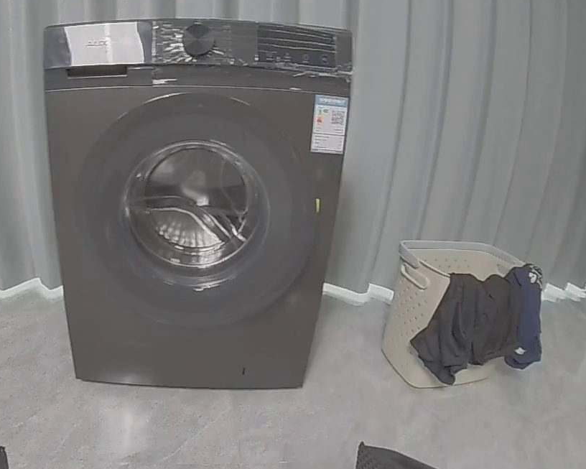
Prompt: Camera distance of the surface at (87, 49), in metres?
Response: around 0.576 metres

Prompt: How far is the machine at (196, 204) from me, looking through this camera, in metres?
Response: around 0.729 metres

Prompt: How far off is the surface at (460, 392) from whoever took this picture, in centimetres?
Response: around 104.6 centimetres

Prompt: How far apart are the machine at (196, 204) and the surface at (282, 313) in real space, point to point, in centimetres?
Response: around 31.8 centimetres

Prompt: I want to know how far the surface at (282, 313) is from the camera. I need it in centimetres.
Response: around 85.0 centimetres

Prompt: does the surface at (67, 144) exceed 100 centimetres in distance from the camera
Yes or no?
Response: no

